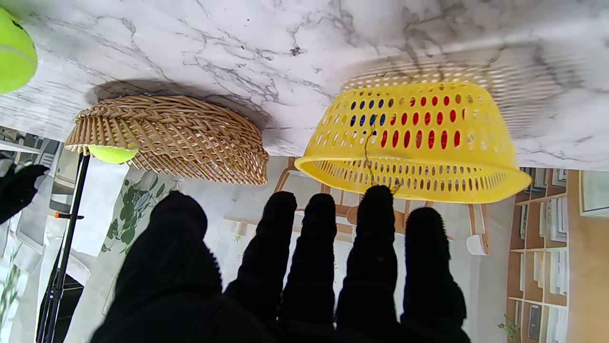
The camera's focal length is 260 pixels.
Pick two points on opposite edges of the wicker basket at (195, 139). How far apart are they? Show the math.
True span: about 23.4 cm
Edges: (75, 120), (262, 147)
Span in the image = sqrt((262 - 75)^2 + (147 - 120)^2) = 189 px
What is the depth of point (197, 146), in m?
0.283
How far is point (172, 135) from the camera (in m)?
0.275
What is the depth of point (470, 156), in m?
0.144
